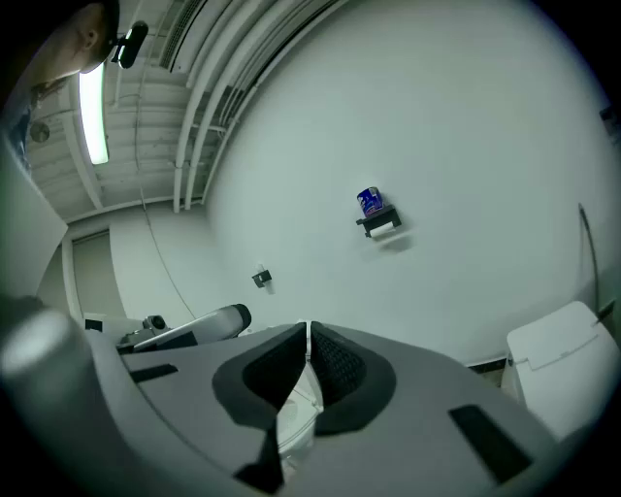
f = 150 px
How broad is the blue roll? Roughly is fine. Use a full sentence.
From the image, the width of the blue roll is estimated at 10 centimetres.
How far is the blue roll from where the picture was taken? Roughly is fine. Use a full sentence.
From the lens, the blue roll is about 58 centimetres away.
